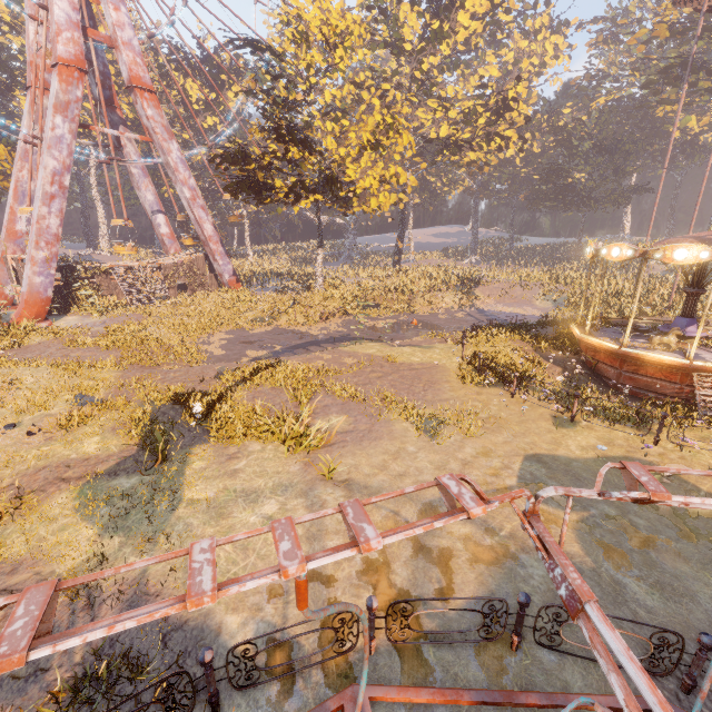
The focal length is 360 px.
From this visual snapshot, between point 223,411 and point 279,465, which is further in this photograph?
point 223,411

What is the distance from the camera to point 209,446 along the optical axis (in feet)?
30.8

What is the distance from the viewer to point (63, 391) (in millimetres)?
12414

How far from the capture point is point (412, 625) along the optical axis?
17.2 ft

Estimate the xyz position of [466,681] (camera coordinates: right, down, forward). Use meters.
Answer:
(1.42, 4.17, 4.56)

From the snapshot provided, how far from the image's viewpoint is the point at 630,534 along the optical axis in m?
6.81

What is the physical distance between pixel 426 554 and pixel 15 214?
35.7m

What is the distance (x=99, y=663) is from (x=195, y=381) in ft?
32.9

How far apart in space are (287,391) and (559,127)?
57691 millimetres

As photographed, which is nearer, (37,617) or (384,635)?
(37,617)

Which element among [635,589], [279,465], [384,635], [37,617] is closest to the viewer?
[37,617]

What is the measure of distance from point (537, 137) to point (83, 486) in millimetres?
67858

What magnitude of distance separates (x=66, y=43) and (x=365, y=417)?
29.9 m

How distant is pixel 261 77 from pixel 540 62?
47693mm

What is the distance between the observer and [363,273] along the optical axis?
4203 cm

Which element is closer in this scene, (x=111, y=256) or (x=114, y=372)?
(x=114, y=372)

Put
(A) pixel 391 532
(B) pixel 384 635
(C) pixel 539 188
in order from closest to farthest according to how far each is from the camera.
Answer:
1. (A) pixel 391 532
2. (B) pixel 384 635
3. (C) pixel 539 188

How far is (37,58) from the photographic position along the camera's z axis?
81.8ft

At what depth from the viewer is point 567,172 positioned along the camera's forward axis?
46250 mm

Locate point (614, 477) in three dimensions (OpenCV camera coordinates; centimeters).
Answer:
(611, 288, 841)

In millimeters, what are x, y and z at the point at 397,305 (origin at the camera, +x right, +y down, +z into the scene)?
(3642, -4419, 31078)

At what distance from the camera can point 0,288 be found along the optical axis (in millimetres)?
26562

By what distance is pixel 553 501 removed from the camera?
7645 millimetres
